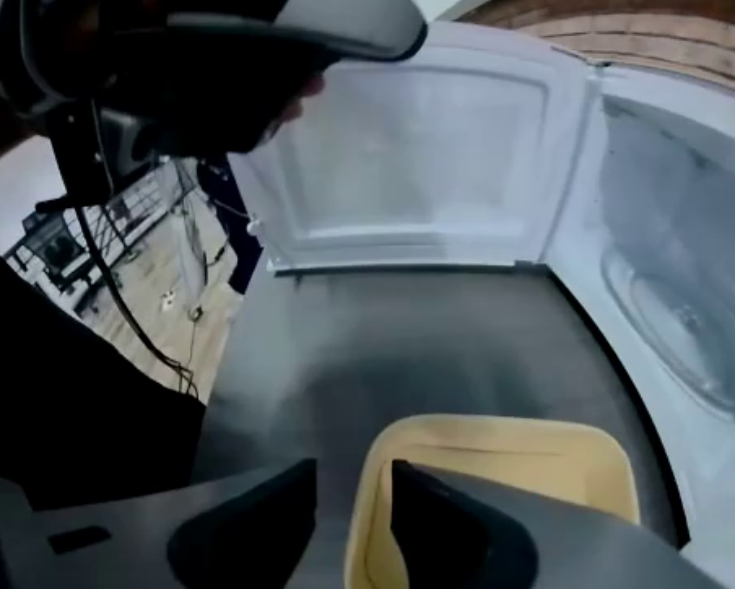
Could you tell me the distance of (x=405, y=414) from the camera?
0.553 ft

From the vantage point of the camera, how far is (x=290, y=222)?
10.76 inches

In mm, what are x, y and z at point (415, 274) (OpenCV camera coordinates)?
(58, -25, 301)

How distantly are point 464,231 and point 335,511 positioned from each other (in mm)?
294

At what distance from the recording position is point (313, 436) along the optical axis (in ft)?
0.519

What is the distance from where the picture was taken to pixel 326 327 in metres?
0.241

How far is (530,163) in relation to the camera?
0.220 metres

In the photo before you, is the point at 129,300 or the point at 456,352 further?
the point at 129,300

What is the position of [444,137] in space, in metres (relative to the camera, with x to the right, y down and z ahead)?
(0.073, -0.152, 0.219)

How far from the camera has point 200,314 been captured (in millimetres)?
1378

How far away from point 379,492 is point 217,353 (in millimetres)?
1329

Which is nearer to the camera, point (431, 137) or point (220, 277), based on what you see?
point (431, 137)

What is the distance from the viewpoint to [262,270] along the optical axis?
1.089 feet

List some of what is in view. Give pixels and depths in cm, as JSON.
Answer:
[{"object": "container", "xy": [514, 474], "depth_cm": 11.2}]

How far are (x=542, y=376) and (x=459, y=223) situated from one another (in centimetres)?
18.1

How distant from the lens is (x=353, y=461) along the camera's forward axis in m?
0.143

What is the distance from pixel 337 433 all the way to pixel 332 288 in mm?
169

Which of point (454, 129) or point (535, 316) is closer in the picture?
point (454, 129)
